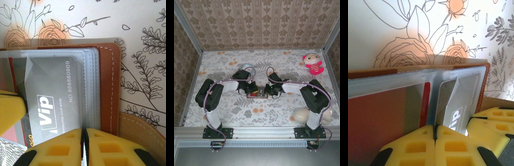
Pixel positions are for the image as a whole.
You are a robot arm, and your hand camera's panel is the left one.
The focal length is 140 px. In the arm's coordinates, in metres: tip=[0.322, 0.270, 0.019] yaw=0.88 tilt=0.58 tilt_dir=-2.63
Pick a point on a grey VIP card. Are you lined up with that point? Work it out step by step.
Grey VIP card: pixel (54, 93)
Where the gripper would land: (89, 129)
Error right in the image ≈ -0.019 m
Error up in the image ≈ 0.028 m
Image right, in the arm's axes = (cos(yaw), sin(yaw)) = (cos(0.88), sin(0.88)) = (0.637, 0.771)
Image up, in the arm's axes = (-sin(yaw), cos(yaw)) = (-0.771, 0.637)
Move = error right × image right + error up × image up = -0.019 × (0.637, 0.771) + 0.028 × (-0.771, 0.637) = (-0.034, 0.003) m
Goal = tip + move = (0.322, 0.270) + (-0.034, 0.003) = (0.288, 0.273) m
Distance to move = √((-0.034)² + 0.003²) = 0.034 m
Lined up (within 0.02 m)? 0.034 ≥ 0.02, so no
